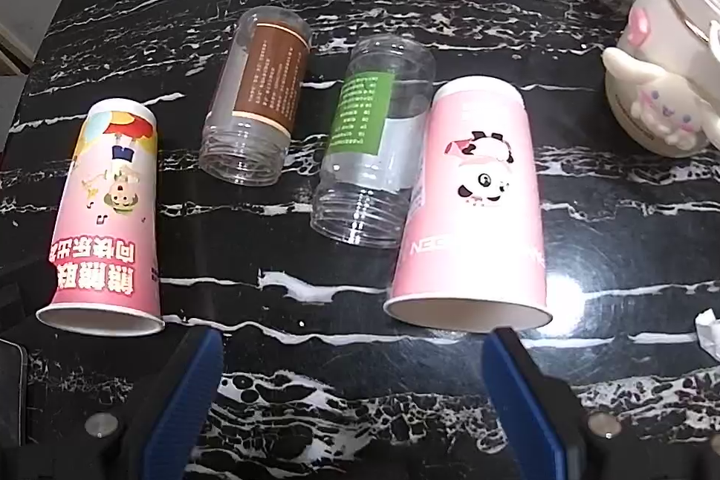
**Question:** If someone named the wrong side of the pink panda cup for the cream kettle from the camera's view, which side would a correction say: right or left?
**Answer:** Right

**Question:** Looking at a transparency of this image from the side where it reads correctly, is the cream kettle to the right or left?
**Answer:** Right

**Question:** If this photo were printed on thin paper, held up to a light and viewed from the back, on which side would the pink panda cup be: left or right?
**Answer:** Left

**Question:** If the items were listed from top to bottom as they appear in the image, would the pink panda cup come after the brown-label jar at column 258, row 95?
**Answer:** Yes

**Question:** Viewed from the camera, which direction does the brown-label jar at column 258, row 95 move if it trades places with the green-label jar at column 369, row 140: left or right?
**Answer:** Right

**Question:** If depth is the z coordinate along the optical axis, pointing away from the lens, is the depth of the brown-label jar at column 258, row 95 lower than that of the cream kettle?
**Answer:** No

